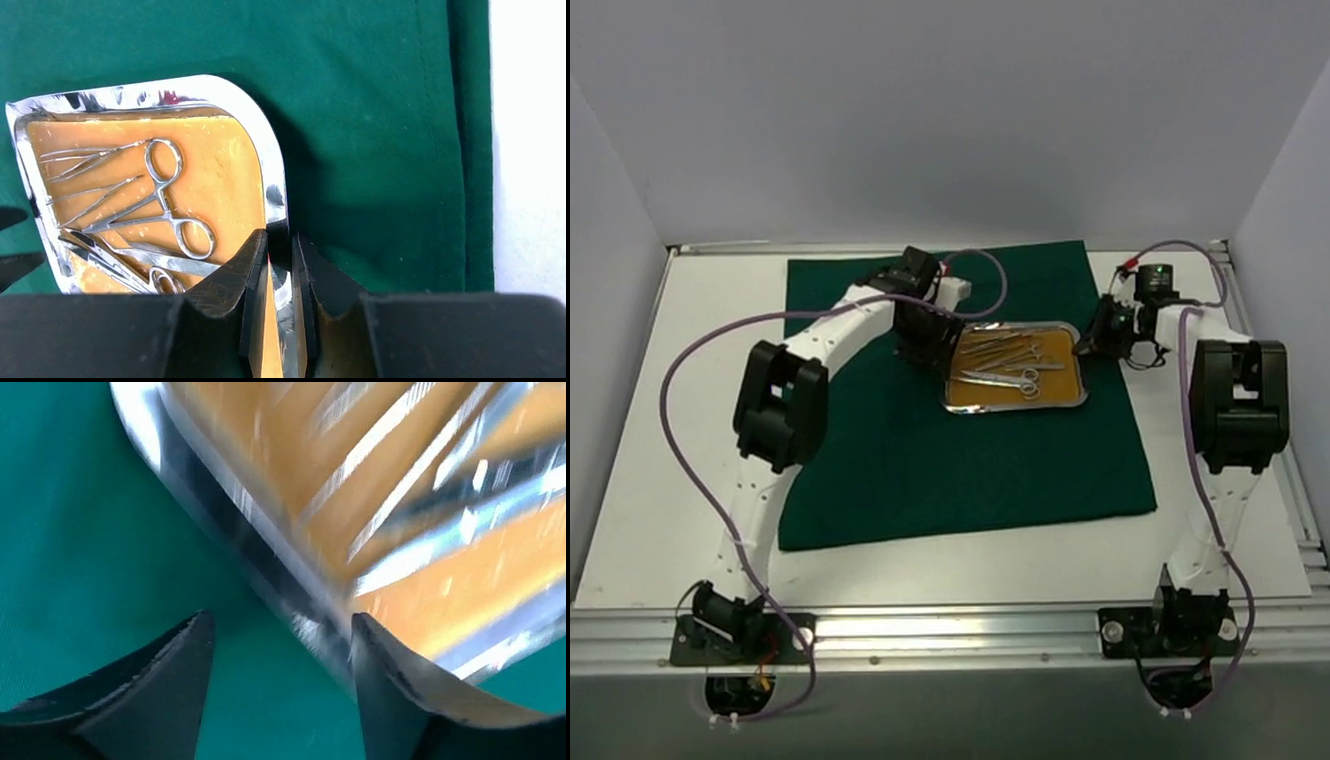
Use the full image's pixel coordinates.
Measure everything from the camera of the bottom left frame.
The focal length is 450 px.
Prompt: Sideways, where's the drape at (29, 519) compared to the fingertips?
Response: Left by 7.1 centimeters

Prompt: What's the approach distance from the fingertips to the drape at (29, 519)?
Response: About 0.8 centimeters

